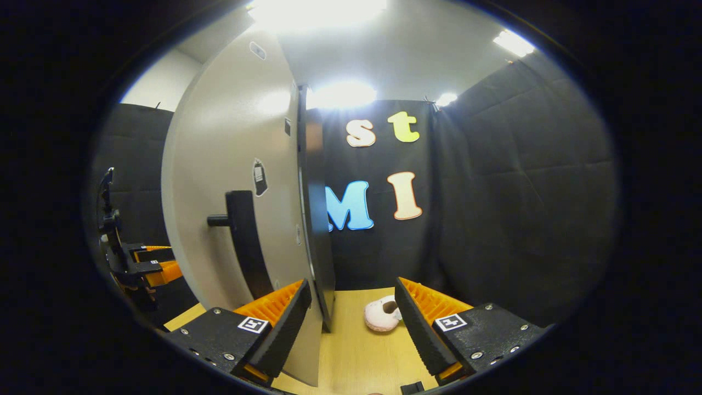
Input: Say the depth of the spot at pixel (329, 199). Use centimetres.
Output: roughly 105.0 centimetres
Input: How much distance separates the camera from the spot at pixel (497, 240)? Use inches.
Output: roughly 23.4 inches
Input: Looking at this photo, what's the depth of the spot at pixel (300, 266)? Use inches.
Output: roughly 13.8 inches
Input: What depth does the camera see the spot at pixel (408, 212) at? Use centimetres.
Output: roughly 102.8 centimetres
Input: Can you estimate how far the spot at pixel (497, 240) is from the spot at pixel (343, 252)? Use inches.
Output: roughly 33.2 inches
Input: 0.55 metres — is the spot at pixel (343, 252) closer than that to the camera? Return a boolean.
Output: false
